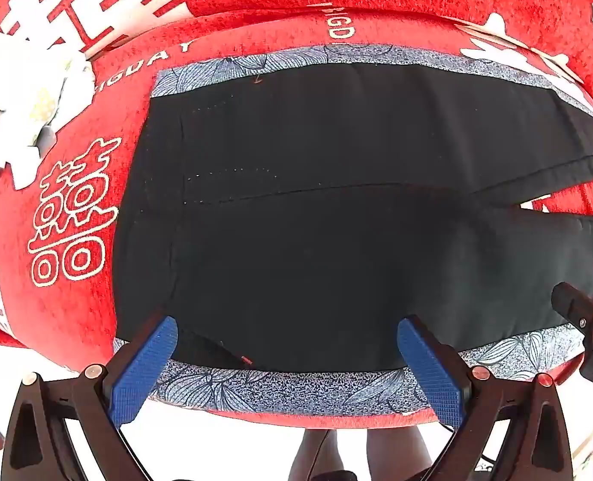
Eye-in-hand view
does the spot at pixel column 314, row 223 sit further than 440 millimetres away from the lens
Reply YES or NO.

NO

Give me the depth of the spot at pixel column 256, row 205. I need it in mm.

208 millimetres

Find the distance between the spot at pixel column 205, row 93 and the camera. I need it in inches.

9.4 inches

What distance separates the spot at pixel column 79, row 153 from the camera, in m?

0.249 metres

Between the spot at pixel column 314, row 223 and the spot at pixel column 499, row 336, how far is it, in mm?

189 millimetres

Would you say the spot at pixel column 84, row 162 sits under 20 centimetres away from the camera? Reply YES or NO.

NO

